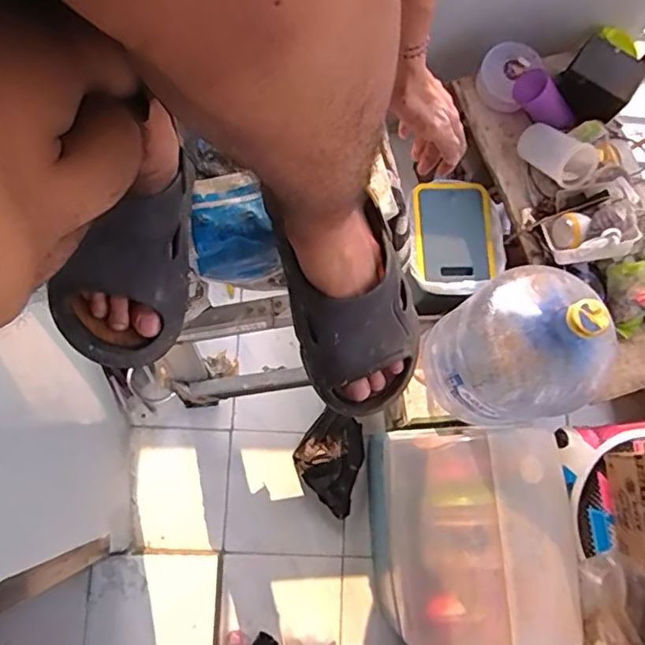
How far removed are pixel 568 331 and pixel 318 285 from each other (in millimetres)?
565

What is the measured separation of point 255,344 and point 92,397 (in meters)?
0.45

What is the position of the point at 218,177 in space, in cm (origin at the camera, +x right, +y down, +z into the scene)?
(-10.9, -15.1, 60.9)

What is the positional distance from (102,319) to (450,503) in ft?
2.68

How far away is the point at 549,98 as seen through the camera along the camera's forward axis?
1242 millimetres

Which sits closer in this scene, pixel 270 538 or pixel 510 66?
pixel 510 66

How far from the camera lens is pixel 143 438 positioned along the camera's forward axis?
148.1 centimetres

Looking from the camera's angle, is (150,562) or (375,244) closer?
(375,244)

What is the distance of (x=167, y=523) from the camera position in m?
1.46

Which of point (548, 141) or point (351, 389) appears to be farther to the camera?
point (548, 141)

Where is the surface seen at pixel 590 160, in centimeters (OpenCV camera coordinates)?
(54.3, -32.8, 118.4)

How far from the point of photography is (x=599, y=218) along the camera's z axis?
3.778ft

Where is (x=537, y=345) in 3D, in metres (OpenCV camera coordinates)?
(0.343, 0.037, 0.935)

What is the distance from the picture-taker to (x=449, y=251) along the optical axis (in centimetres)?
129.8

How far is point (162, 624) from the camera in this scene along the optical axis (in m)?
1.38

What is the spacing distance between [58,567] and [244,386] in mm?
489

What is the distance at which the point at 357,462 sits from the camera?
145.2cm

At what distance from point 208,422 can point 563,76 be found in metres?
1.16

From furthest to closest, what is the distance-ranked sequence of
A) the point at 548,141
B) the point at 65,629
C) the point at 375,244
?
the point at 65,629
the point at 548,141
the point at 375,244

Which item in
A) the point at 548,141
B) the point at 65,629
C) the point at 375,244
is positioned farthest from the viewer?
the point at 65,629

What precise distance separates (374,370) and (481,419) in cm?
69.2

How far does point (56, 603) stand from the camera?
53.35 inches

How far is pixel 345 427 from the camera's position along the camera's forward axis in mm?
1484
